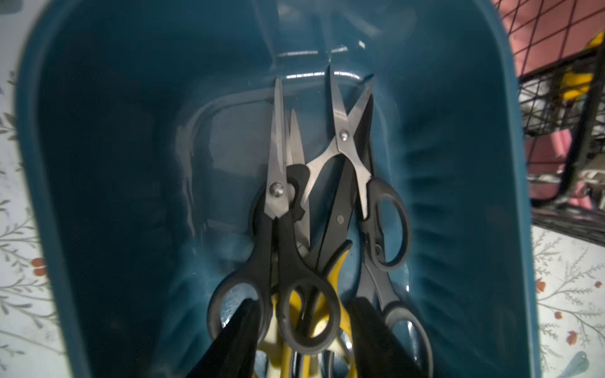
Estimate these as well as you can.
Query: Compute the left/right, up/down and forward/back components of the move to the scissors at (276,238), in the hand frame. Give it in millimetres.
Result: 14 mm left, 16 mm up, 26 mm forward
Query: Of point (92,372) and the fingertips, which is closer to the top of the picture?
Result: the fingertips
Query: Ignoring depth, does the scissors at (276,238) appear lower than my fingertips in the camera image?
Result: no
